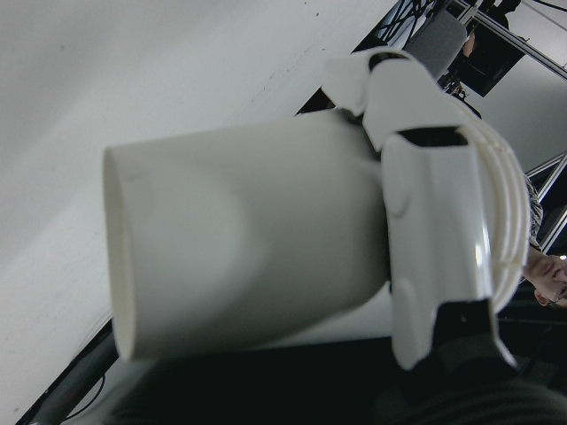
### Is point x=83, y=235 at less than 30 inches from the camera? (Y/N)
Y.

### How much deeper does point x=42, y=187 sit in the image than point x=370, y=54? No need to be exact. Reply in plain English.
About 6 inches further away.

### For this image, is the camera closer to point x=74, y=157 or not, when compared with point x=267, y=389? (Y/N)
N.

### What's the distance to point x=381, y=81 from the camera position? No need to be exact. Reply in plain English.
It's roughly 5 inches from the lens.

